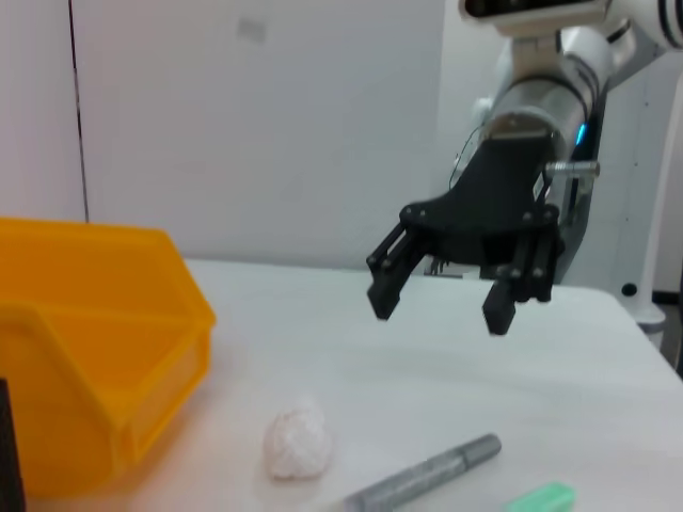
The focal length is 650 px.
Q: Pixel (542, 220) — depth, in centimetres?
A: 35.8 cm
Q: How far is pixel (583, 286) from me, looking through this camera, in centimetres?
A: 196.9 cm
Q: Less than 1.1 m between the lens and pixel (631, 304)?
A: no
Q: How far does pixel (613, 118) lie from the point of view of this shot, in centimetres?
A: 181.1 cm
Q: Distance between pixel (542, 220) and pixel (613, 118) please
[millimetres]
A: 1635 mm
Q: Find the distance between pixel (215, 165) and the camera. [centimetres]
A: 74.6 cm
